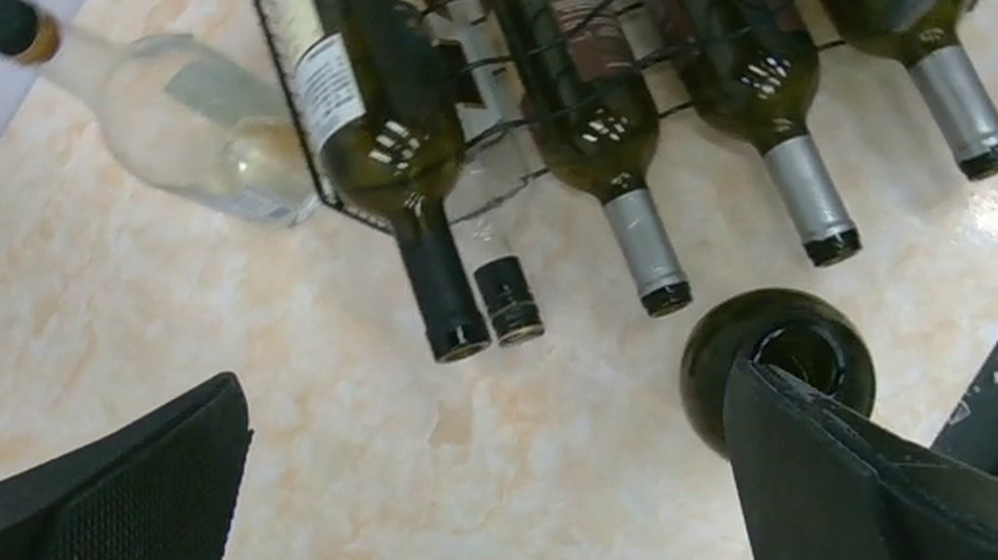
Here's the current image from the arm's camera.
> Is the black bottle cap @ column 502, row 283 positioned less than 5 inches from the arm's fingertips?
No
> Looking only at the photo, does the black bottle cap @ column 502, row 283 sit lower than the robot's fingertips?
No
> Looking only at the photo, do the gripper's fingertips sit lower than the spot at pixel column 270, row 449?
No
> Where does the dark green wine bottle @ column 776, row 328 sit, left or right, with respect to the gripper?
Right
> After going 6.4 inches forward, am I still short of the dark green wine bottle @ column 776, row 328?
No
